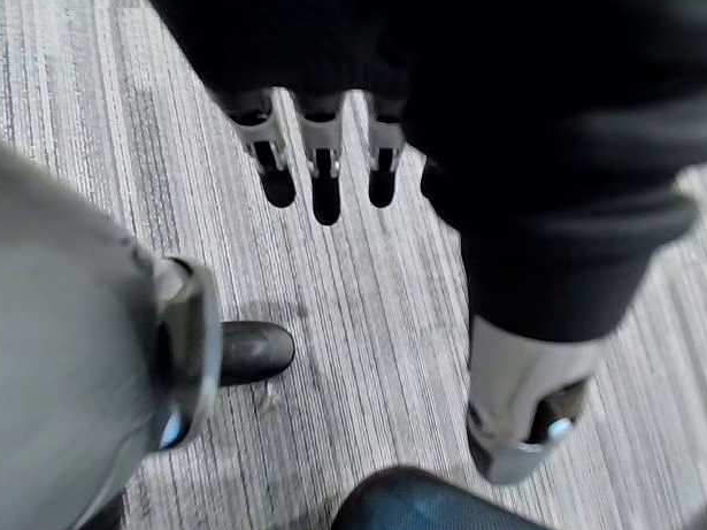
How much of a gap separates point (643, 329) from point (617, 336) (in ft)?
0.22

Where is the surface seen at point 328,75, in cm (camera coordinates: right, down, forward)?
(-0.5, -3.8, 7.0)

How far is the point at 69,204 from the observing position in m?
0.10

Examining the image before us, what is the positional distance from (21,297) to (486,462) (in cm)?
11.7

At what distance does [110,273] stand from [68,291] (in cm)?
1.3

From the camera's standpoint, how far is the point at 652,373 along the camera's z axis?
21.78 inches

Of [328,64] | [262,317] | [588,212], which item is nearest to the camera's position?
[588,212]

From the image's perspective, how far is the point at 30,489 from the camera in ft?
0.26

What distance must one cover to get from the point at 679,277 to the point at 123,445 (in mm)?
872

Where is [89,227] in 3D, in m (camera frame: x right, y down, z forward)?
(-0.078, -0.011, 0.104)

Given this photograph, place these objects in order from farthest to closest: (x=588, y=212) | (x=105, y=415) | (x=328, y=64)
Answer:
(x=105, y=415), (x=328, y=64), (x=588, y=212)

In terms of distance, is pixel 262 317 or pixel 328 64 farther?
pixel 262 317

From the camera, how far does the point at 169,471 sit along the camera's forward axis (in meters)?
0.34

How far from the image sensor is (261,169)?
160 mm

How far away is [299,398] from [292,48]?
0.38 m

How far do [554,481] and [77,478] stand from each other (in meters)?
0.55

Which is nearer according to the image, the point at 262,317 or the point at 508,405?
the point at 508,405

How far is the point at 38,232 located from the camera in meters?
0.09

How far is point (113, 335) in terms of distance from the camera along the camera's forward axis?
0.318 ft

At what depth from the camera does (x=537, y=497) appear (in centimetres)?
43.3

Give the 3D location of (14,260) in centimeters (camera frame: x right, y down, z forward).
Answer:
(-7.9, -0.1, 8.1)

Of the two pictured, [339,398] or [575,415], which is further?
[339,398]

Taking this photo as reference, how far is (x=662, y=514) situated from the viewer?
0.49 m
